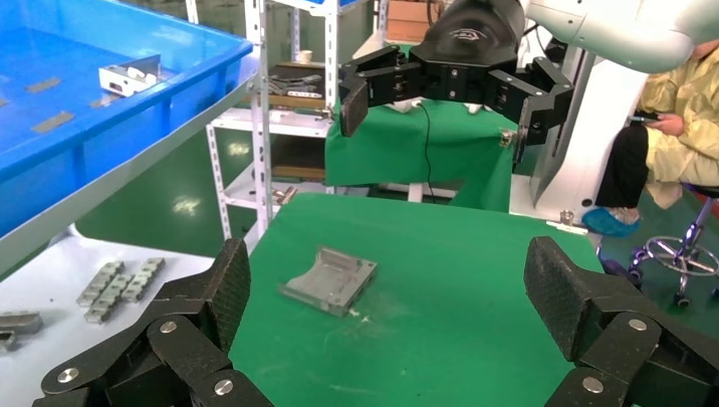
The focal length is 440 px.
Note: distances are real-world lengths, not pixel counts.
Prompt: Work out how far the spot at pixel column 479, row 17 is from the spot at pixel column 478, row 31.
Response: 1.5 cm

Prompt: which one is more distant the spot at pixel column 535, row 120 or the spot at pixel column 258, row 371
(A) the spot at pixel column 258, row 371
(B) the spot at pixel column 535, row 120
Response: (A)

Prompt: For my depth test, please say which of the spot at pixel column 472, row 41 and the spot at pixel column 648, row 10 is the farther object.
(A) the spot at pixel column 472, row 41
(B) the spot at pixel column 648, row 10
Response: (B)

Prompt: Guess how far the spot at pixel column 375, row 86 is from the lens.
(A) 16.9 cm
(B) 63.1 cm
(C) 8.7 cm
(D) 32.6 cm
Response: (D)

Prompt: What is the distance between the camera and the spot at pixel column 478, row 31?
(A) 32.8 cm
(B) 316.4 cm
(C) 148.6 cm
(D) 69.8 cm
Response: (A)

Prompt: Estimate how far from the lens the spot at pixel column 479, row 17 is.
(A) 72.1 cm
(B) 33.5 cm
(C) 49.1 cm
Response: (B)

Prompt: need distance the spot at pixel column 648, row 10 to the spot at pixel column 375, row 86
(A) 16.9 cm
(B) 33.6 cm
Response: (B)

